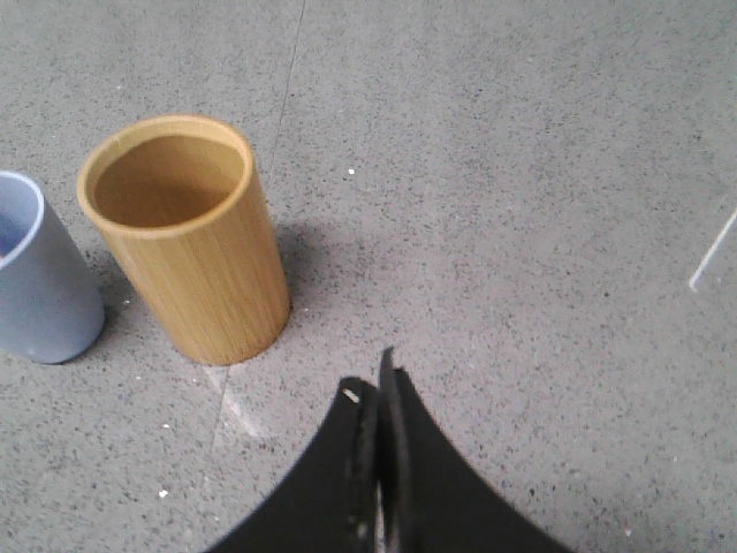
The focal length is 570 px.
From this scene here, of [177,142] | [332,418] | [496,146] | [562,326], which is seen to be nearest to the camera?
[332,418]

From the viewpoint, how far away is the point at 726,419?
31.7 centimetres

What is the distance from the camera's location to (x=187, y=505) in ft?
0.995

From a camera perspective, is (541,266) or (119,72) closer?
(541,266)

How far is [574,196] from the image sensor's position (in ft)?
1.378

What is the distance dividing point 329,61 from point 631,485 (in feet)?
1.379

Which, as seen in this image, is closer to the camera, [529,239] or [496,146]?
[529,239]

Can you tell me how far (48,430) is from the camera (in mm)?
332

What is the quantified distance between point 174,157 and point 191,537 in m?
0.198

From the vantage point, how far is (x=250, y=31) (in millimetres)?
566

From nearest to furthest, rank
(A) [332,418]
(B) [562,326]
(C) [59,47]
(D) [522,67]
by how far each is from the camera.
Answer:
(A) [332,418]
(B) [562,326]
(D) [522,67]
(C) [59,47]

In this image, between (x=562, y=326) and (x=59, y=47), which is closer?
(x=562, y=326)

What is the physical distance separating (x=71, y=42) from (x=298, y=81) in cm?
24.3

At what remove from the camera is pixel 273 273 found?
1.051 feet

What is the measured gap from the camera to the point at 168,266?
0.263 meters

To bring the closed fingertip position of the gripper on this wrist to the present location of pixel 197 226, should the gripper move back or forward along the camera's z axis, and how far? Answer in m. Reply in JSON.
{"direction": "forward", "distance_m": 0.132}

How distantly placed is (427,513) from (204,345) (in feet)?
0.915

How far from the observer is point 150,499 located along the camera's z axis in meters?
0.306

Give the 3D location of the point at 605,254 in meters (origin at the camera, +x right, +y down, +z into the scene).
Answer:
(0.163, -0.006, 0.388)

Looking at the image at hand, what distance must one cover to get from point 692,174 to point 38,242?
0.435 m

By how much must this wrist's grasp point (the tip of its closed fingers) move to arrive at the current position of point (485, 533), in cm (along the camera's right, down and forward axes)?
(1.0, -0.2, -5.3)

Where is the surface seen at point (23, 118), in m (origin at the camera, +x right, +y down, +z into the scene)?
(-0.300, -0.128, 0.503)

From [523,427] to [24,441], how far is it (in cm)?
28.4

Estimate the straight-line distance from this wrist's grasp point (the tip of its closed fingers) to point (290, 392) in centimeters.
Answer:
23.1

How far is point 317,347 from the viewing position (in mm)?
355

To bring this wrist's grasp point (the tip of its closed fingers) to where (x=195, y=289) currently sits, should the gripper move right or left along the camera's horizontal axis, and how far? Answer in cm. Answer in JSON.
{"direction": "left", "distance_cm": 8.7}

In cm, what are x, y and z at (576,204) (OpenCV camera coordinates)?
(15.4, -4.3, 41.5)
